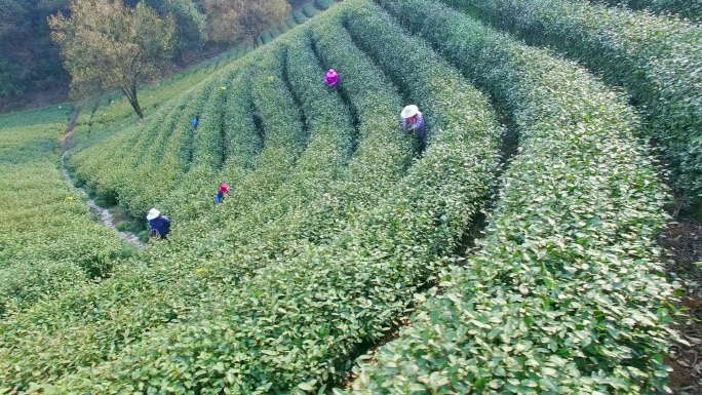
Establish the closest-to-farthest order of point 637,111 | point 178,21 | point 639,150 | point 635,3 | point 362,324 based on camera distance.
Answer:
point 362,324 < point 639,150 < point 637,111 < point 635,3 < point 178,21

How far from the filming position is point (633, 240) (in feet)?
17.3

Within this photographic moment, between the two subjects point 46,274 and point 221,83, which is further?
point 221,83

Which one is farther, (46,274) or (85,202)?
(85,202)

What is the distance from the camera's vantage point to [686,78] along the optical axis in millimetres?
8492

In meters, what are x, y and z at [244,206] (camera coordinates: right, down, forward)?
(-3.29, 0.29, 13.82)

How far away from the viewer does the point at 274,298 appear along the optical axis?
5754mm

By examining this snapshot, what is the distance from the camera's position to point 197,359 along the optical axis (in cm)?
504

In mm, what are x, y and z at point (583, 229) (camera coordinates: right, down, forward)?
(2705, 370, 5188)

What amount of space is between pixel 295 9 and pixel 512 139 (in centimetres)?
5834

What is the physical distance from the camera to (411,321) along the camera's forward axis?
184 inches

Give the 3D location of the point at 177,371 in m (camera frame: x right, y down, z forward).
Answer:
(-1.88, 1.89, 4.82)

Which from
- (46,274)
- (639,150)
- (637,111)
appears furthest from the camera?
(46,274)

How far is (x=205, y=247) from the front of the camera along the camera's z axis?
418 inches

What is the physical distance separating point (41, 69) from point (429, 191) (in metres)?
64.3

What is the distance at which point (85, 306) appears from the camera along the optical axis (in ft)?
30.8

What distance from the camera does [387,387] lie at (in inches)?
141

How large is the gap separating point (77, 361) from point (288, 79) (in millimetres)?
21691

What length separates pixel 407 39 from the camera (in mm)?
21703

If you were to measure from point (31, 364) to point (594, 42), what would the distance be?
15.2m

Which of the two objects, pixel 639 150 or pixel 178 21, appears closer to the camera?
pixel 639 150

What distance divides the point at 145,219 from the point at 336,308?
15402 millimetres

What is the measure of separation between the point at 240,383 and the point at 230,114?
863 inches
